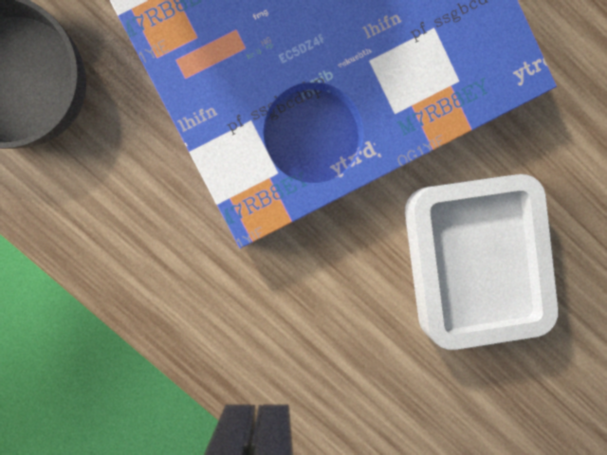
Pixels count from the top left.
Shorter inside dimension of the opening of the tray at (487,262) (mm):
47
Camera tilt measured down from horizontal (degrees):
86
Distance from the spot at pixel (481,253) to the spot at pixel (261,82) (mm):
130
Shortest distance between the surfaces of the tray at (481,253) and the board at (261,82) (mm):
15
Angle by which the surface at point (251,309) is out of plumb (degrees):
90
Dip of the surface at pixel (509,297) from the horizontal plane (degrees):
0
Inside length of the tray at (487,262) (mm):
62
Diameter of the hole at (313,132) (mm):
45
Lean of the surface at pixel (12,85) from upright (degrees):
90
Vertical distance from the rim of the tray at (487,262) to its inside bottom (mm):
8
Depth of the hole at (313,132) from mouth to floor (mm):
13
